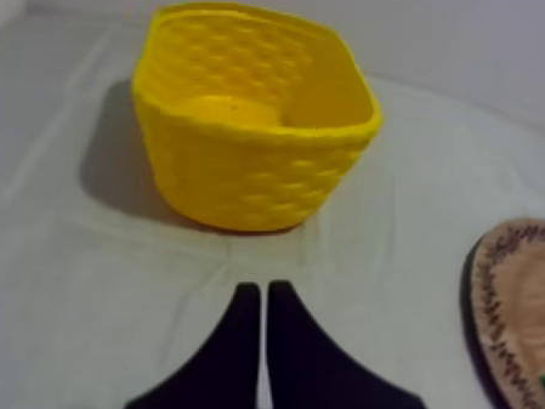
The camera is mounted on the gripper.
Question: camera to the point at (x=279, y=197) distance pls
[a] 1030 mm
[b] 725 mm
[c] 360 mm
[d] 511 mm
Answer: [c]

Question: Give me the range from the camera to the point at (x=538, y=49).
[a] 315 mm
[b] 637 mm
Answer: [b]

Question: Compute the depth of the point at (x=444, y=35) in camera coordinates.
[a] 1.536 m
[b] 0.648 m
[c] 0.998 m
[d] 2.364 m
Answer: [b]

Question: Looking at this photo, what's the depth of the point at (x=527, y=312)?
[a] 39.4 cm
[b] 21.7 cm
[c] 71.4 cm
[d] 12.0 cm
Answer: [a]

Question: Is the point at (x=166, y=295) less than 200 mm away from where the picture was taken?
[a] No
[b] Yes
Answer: [a]

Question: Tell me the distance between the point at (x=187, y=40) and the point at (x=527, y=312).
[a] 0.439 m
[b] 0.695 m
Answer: [a]

